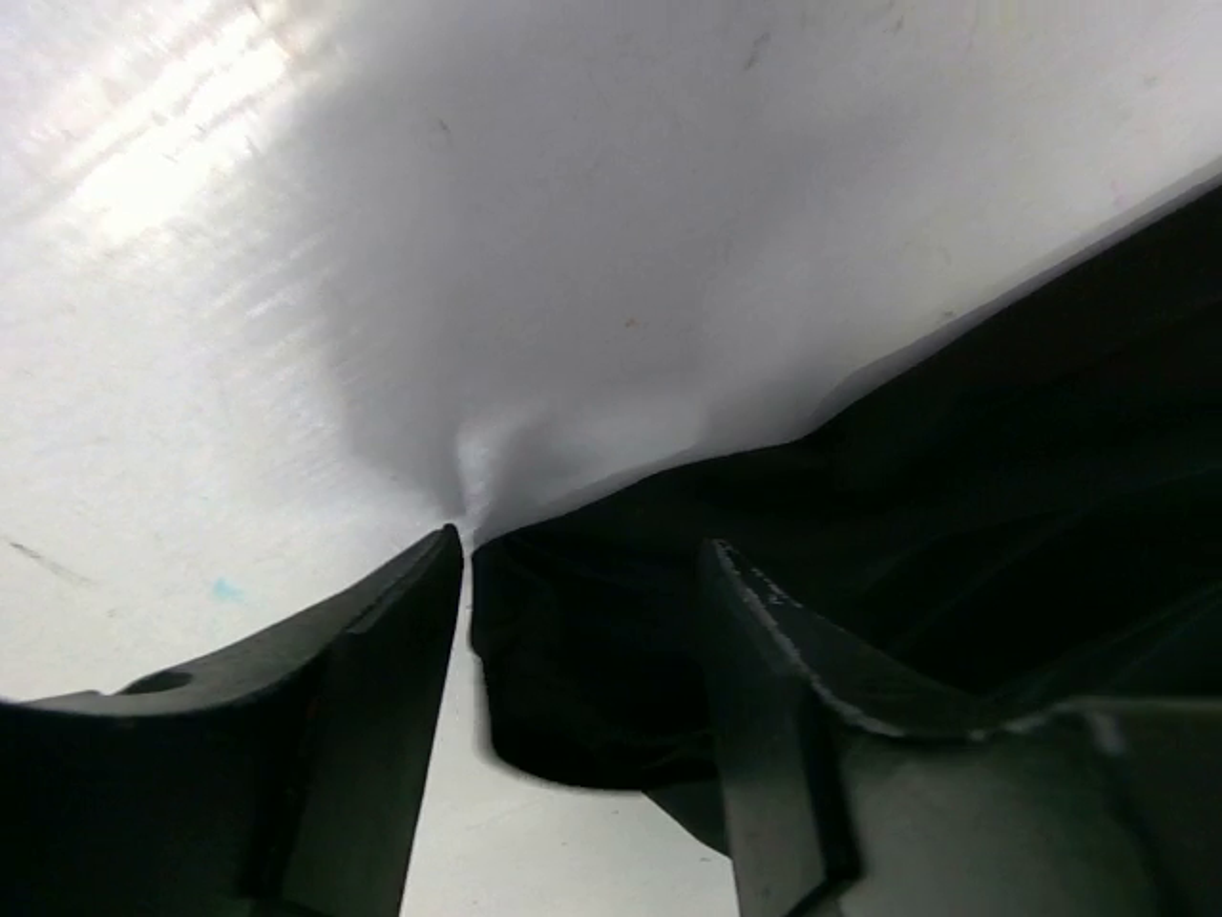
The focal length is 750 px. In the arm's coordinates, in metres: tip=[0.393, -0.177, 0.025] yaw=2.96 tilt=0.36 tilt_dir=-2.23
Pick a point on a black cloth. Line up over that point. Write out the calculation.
Black cloth: at (1012, 505)
Spot straight below the gripper: (569, 508)
Gap right in the image ≈ 0.100 m
Gap up in the image ≈ -0.003 m
Image right, in the arm's axes = (cos(yaw), sin(yaw)) = (cos(2.96), sin(2.96)) = (-0.984, 0.181)
Image up, in the arm's axes = (-sin(yaw), cos(yaw)) = (-0.181, -0.984)
Move = gap right × image right + gap up × image up = 0.100 × (-0.984, 0.181) + (-0.003) × (-0.181, -0.984) = (-0.098, 0.021) m
Target = tip + move = (0.393, -0.177) + (-0.098, 0.021) = (0.295, -0.156) m
Length of the move = √((-0.098)² + 0.021²) = 0.100 m
Lined up before moving (within 0.02 m)? 0.100 ≥ 0.02, so no
